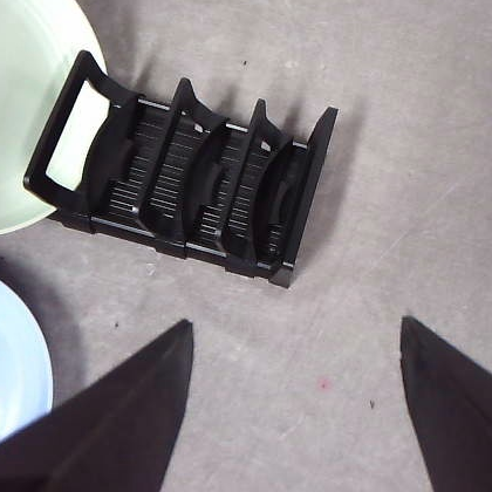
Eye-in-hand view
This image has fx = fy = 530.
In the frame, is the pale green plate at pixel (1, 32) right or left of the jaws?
Left.
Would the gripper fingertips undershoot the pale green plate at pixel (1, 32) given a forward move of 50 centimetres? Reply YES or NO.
NO.
